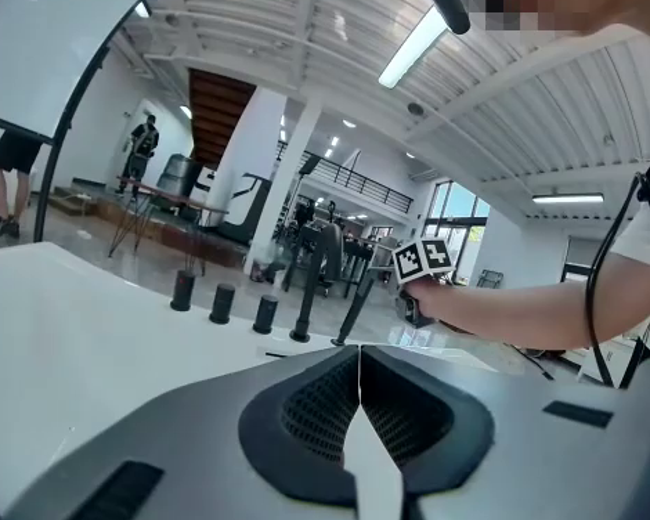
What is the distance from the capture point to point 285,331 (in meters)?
0.54

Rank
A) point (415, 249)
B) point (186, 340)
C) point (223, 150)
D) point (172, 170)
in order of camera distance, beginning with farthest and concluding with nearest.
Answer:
point (223, 150) → point (172, 170) → point (186, 340) → point (415, 249)

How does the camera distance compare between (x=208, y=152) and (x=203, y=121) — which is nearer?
(x=203, y=121)

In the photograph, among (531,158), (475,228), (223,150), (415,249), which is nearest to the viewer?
(415,249)

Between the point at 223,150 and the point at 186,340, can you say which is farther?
the point at 223,150

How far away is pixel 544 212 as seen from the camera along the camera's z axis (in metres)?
2.98

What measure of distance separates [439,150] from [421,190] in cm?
249.4

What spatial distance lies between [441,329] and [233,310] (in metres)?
3.14

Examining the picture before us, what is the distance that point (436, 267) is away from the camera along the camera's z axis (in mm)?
309

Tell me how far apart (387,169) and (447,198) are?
185.5 cm

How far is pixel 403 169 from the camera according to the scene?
5179 millimetres

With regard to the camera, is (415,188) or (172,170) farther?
(415,188)

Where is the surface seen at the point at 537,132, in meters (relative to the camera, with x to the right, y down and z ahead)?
(2.540, -1.539, 1.467)

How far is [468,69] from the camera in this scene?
1.29 m

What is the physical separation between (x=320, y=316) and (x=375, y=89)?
300.8 cm

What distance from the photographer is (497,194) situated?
10.963 feet

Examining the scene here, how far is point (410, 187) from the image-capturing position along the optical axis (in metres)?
5.21

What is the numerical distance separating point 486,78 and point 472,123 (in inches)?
32.84

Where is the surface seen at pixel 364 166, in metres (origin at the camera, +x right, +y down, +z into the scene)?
(1.001, -2.472, 5.097)

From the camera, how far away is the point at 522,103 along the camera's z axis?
1261 millimetres

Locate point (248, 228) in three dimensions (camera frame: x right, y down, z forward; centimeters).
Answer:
(-116.3, -45.5, 308.6)

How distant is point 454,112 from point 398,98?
815mm

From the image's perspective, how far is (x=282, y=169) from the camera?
2730mm
